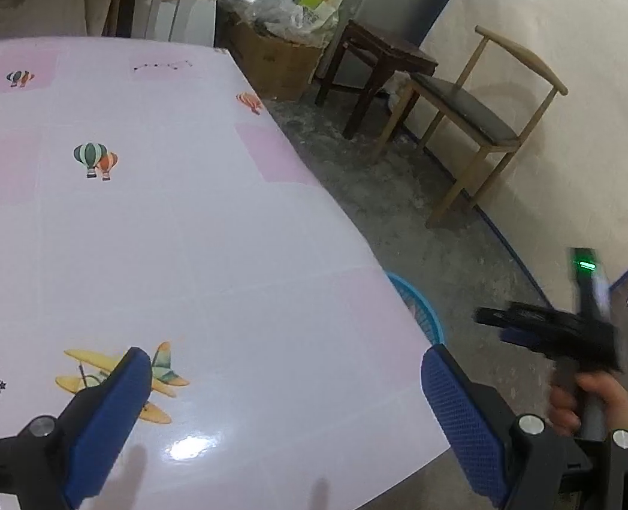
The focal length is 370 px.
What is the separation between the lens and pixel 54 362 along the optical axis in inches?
6.10

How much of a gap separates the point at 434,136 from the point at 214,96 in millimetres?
1504

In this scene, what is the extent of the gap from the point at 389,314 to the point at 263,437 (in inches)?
5.41

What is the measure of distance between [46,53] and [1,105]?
0.157 meters

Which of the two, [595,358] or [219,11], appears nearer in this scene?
[595,358]

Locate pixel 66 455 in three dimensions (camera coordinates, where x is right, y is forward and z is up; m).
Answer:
(-0.055, 0.060, -0.046)

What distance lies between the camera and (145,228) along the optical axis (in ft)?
0.784

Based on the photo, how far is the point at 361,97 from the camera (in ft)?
4.519

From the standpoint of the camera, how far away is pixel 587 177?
1124 mm

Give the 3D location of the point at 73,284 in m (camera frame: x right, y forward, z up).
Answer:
(-0.145, 0.188, -0.018)

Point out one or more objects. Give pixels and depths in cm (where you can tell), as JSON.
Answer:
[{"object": "mattress", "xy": [615, 51]}, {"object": "dark stool", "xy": [376, 57]}, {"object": "pink table", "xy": [76, 231], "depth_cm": 21.3}, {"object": "cardboard box", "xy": [279, 57], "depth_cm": 135.5}, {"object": "wooden chair", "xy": [477, 111], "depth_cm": 117.0}]

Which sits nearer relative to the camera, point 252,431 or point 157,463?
point 157,463

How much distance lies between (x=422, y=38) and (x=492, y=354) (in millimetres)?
1586

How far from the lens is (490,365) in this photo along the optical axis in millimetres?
968

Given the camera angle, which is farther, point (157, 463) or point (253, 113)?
point (253, 113)

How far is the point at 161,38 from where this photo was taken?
4.235 feet

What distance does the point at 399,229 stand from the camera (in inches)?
47.96

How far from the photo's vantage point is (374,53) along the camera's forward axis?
4.168ft
